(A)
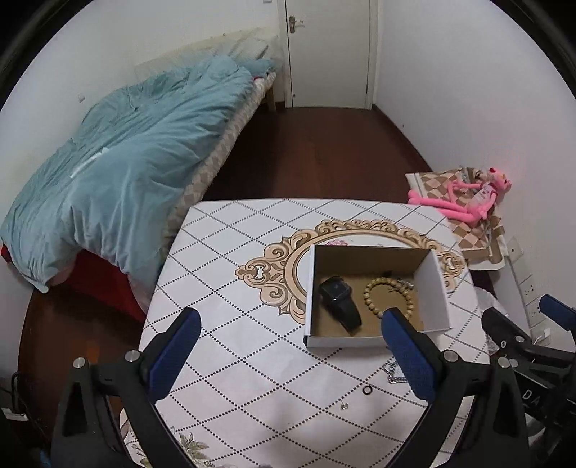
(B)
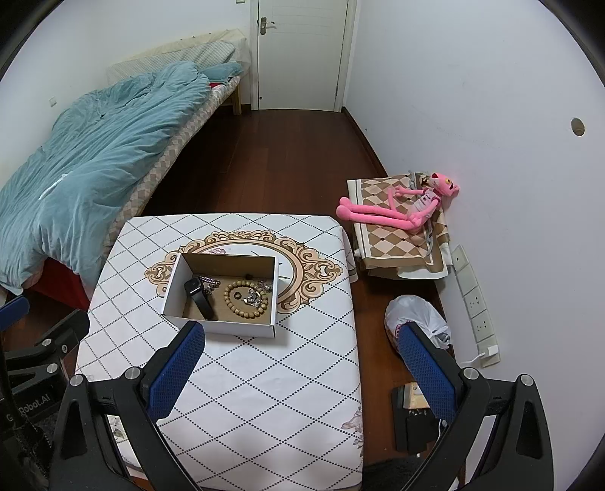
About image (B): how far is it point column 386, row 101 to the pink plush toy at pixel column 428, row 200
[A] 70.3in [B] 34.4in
B

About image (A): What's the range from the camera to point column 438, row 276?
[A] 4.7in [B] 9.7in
B

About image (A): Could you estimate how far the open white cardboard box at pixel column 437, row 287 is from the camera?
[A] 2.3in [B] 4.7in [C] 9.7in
C

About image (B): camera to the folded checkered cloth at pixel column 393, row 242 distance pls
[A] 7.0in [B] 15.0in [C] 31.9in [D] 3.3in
C

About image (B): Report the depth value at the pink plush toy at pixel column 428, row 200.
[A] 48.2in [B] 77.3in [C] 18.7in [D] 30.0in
D

